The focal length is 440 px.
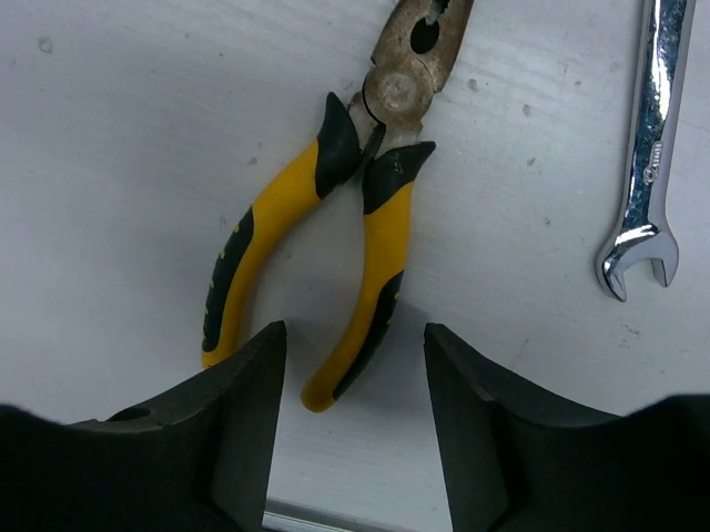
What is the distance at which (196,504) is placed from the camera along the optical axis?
0.227 ft

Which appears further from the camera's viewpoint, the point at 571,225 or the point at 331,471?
the point at 331,471

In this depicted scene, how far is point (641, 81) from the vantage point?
0.402 ft

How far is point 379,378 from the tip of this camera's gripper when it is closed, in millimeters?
21

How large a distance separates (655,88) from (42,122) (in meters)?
0.178

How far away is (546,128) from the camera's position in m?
0.129

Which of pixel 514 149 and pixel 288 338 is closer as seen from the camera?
pixel 514 149

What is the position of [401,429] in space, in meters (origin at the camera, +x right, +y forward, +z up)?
(0.015, 0.165, -0.061)

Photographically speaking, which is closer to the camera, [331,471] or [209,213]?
[209,213]

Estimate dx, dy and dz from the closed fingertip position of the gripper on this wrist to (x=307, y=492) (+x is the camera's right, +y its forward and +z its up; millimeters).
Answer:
(-19, 27, -68)

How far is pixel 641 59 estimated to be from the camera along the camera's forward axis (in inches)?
4.77

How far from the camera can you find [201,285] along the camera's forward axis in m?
0.145

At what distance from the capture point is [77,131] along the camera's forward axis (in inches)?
5.04

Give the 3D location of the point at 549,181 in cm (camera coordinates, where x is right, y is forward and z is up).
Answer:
(5.9, 13.4, 2.7)

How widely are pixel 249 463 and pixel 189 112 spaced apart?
98 millimetres

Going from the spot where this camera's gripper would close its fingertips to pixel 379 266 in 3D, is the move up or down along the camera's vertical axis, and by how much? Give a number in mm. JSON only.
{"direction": "up", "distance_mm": 24}

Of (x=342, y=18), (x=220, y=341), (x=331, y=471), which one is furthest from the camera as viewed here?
(x=331, y=471)

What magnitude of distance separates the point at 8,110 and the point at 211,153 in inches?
2.33

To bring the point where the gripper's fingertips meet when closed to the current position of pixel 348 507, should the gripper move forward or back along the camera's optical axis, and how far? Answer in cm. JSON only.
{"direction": "forward", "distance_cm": 3.0}

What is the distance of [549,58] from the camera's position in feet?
0.402

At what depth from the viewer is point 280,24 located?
0.391 ft

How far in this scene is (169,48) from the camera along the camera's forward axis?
0.396ft

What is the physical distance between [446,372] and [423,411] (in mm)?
52

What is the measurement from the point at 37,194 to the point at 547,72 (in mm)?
158

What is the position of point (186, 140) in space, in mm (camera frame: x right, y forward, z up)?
(-52, 129, 38)

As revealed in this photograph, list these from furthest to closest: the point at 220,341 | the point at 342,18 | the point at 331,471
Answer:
the point at 331,471 → the point at 220,341 → the point at 342,18
